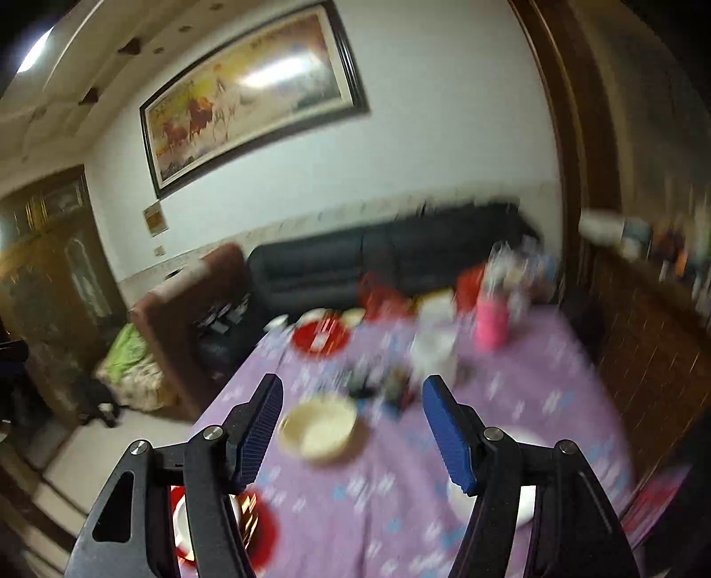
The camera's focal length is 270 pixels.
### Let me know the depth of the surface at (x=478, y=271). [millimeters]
1105 mm

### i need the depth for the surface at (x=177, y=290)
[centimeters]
132.9 cm

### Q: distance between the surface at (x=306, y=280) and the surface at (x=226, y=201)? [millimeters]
919 mm

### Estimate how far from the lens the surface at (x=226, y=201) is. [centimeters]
178.8 cm

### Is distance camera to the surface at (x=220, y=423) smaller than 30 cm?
no

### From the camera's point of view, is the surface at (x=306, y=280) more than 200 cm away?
no

